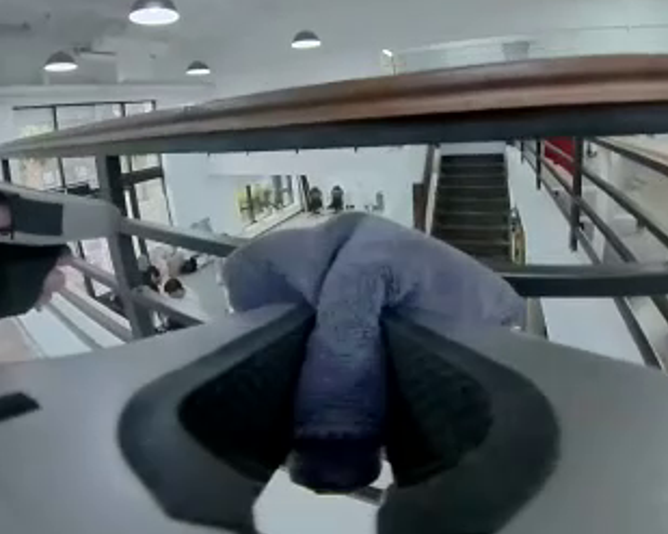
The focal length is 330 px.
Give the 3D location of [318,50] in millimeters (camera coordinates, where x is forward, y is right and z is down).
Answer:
(5899, -360, -4563)

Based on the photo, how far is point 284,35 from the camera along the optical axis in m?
5.886

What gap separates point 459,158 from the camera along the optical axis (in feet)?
18.501

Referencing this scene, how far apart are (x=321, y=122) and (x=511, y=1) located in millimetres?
6440

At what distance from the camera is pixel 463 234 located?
4932 mm

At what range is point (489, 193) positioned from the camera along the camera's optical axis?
505.3 centimetres

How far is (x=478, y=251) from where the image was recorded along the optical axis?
185.47 inches

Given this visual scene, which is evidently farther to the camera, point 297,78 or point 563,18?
point 297,78

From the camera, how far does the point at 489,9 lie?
13.826 feet

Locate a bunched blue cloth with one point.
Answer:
(372, 273)

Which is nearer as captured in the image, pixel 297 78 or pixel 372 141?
pixel 372 141

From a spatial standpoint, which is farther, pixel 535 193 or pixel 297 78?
pixel 297 78

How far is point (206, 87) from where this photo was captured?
24.873 feet

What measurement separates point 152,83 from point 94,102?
4.724 ft

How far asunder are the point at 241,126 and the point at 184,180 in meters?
8.953

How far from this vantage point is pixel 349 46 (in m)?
5.632

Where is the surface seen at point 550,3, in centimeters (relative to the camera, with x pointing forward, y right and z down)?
(370.2, 390.9, -422.0)

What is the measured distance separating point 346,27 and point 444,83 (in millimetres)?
6841
